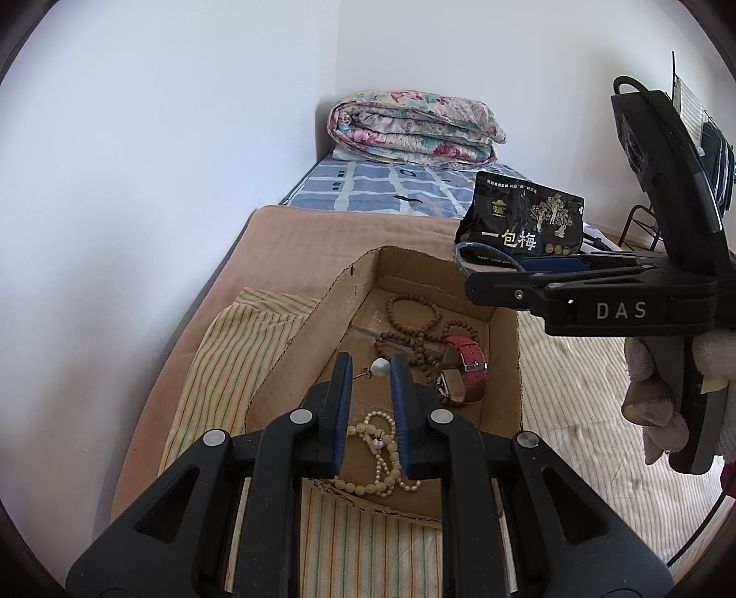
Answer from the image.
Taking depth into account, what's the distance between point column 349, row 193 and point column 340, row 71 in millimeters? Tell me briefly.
approx 1039 millimetres
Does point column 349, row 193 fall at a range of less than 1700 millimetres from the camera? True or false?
true
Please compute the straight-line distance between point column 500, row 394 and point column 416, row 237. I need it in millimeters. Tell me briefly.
Roughly 349 millimetres in a straight line.
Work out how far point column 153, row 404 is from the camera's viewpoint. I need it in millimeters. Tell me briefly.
202 millimetres from the camera.
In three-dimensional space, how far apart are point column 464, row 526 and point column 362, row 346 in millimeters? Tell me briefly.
I get 248 millimetres.
